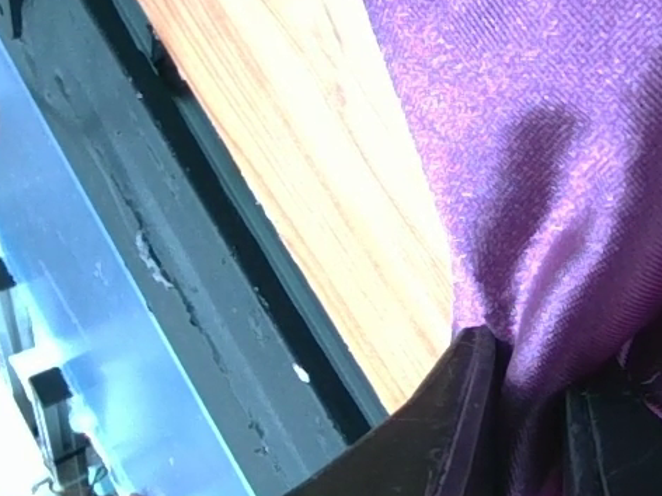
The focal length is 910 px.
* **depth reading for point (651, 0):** 89 millimeters
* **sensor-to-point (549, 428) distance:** 117 millimeters
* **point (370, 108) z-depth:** 192 millimeters
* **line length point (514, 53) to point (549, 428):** 49 millimeters
